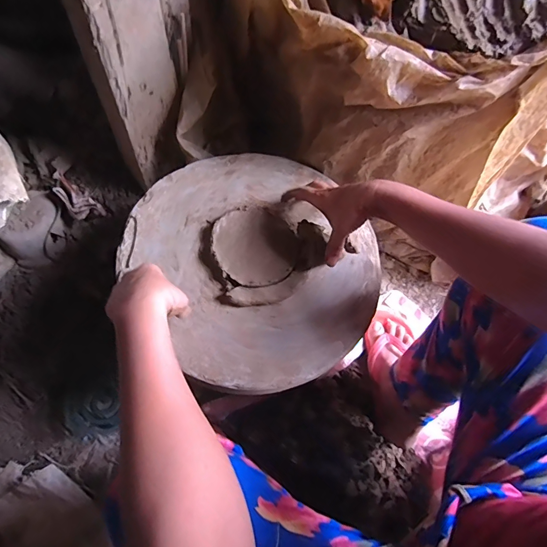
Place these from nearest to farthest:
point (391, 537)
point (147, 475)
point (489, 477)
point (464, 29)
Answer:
point (147, 475)
point (489, 477)
point (464, 29)
point (391, 537)

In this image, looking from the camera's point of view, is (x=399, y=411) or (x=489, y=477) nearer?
(x=489, y=477)

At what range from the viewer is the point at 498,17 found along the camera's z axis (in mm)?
434

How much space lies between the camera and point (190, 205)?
0.531m

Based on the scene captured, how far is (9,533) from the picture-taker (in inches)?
24.00

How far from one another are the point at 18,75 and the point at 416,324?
101.0 centimetres

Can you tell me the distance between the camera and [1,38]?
80.5 centimetres

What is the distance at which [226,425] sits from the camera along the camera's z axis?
684 millimetres

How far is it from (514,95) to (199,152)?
453 mm

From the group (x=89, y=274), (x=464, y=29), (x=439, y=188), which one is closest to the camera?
(x=464, y=29)

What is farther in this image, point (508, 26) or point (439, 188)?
point (439, 188)

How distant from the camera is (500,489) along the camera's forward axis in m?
0.366

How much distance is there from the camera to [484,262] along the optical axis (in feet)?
1.143

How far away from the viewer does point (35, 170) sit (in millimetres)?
712

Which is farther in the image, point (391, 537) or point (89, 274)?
point (89, 274)

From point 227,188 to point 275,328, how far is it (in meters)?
0.225

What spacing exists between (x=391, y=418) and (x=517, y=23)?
56.2cm

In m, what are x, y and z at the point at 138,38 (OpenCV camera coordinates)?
(-0.177, -0.309, 0.473)

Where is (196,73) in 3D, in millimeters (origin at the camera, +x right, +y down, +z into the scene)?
(-119, -308, 558)

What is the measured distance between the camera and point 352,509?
54.4 centimetres

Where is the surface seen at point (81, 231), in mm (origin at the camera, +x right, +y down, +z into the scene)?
(-369, -81, 700)

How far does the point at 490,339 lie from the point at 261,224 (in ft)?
0.997

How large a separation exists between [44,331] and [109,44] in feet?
1.607
